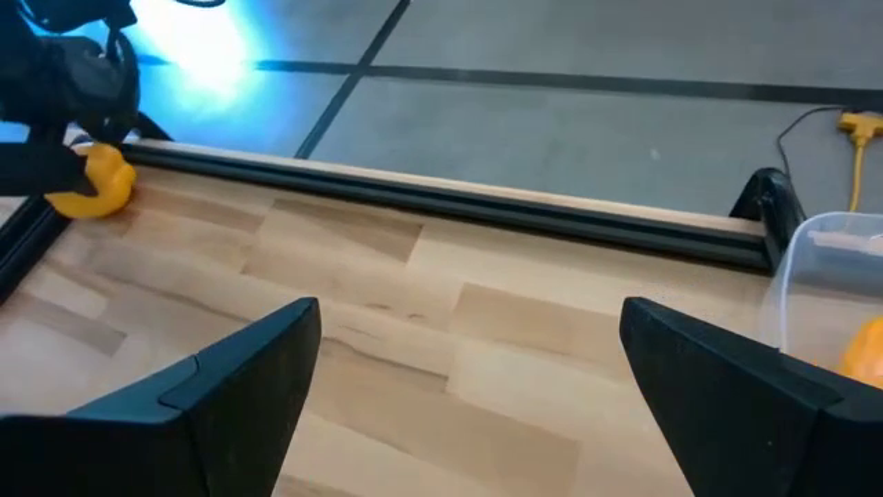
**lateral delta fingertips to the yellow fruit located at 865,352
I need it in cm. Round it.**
Right by 21 centimeters

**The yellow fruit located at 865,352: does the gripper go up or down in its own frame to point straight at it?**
Down

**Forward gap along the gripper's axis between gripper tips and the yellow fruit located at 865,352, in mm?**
About 104 millimeters

